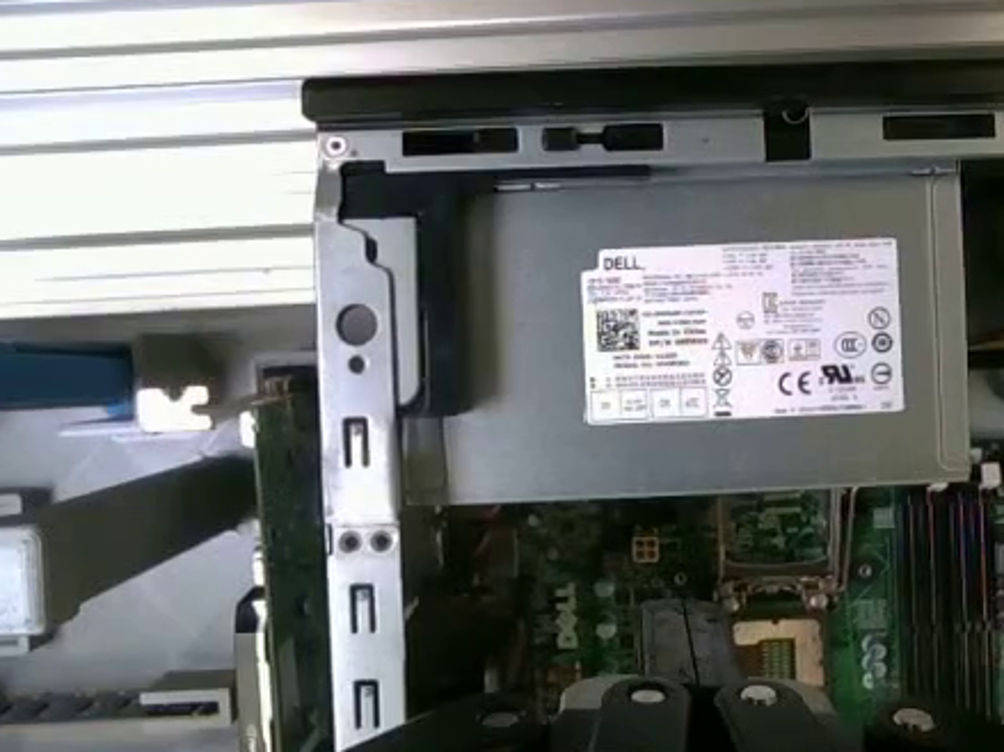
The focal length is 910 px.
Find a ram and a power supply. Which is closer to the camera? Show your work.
Ram: at (289, 549), depth ≈ 30.8 cm
Power supply: at (689, 353), depth ≈ 22.1 cm
Compare the depths: 22.1 < 30.8
Closer: power supply
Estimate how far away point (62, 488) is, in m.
0.367
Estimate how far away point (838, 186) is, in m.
0.221
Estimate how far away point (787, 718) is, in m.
0.110
